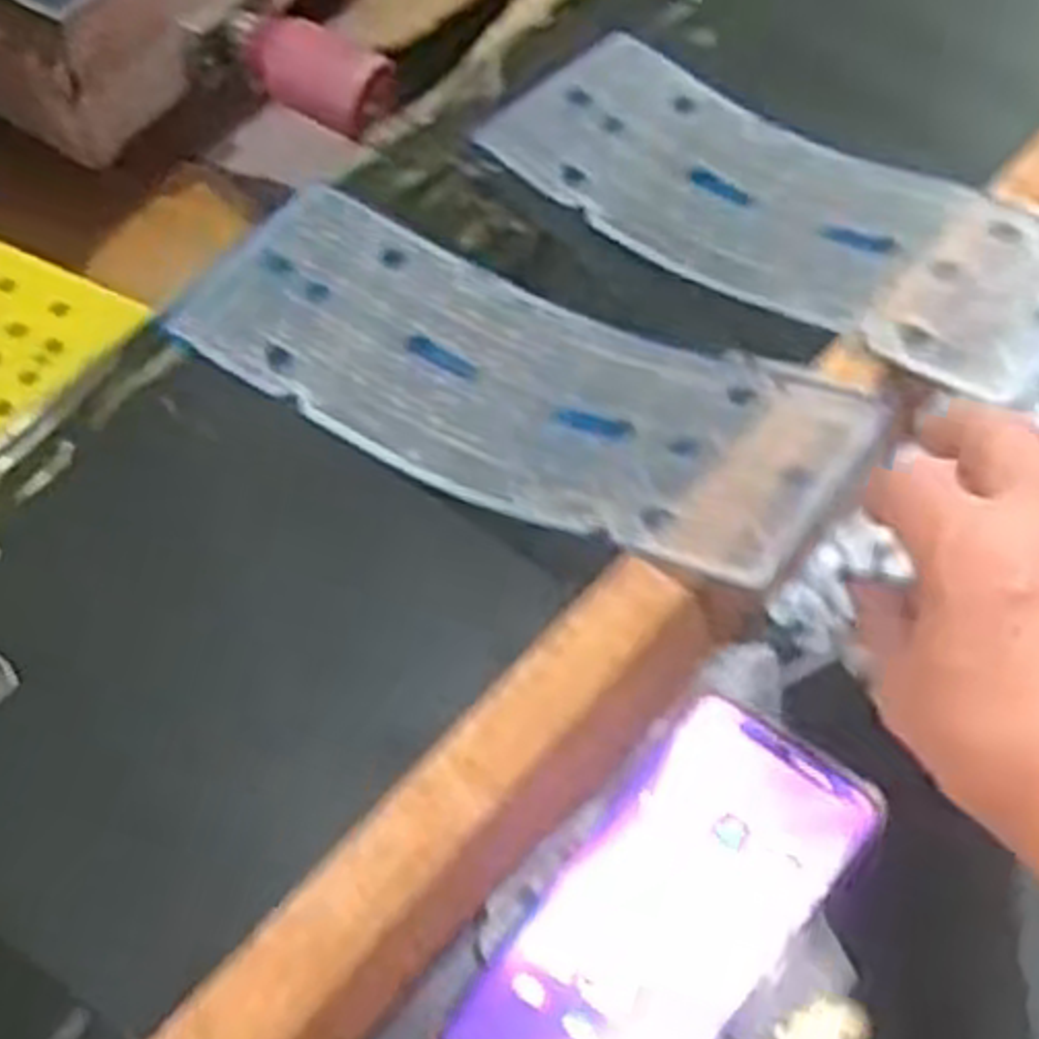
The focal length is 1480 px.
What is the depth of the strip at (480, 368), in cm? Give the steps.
Edge pixels: (206, 272), (840, 513)
Real span ~ 26.8 cm
Span in the image = sqrt((840 - 206)**2 + (513 - 272)**2) = 678 px
Distance from the camera = focal length * real span / span in the image = 1480 * 26.8 / 678 = 58.5 cm
